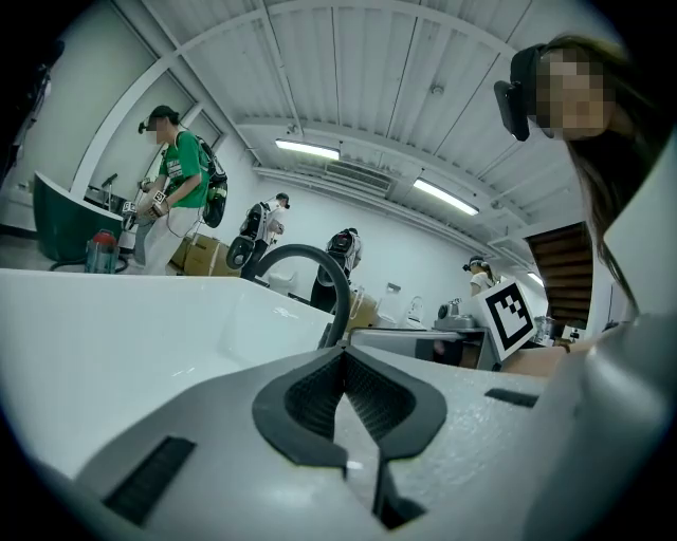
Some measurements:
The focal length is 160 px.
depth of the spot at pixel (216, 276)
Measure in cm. Approximately 201.1 cm
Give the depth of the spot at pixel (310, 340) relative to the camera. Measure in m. Approximately 0.983 m
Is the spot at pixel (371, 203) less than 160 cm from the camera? Nope
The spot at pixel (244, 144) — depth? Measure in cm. Approximately 267.6 cm
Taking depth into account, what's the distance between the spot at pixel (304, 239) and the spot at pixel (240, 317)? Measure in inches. Approximately 112.5 in
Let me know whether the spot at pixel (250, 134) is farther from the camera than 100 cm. Yep
